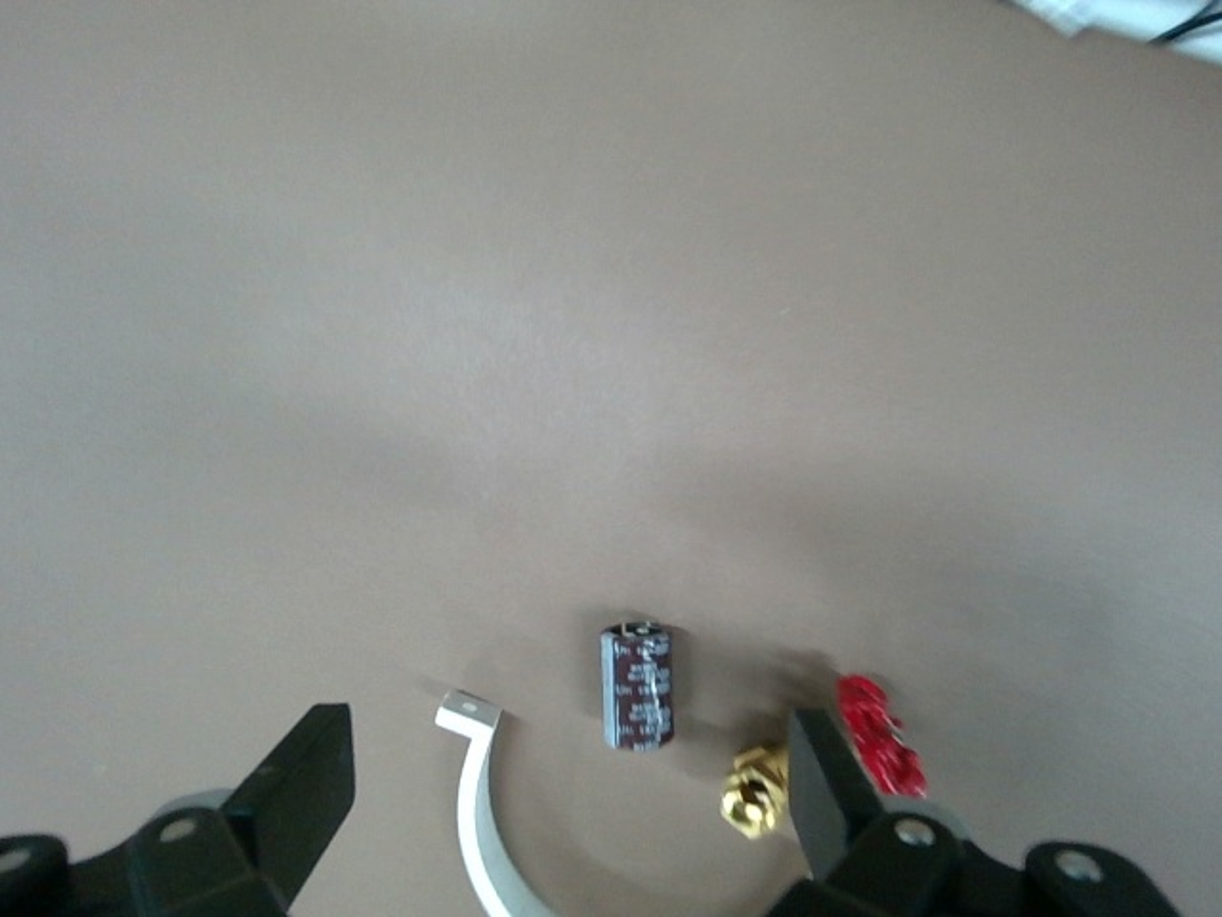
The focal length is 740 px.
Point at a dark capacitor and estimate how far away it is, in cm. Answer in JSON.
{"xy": [640, 682], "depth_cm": 30.0}
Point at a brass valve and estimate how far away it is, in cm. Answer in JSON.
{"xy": [757, 788], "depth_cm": 29.7}
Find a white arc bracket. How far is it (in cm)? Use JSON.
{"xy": [478, 810], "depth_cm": 32.2}
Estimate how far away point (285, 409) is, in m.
0.349
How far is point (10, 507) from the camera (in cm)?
37.3
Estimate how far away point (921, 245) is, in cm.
30.4
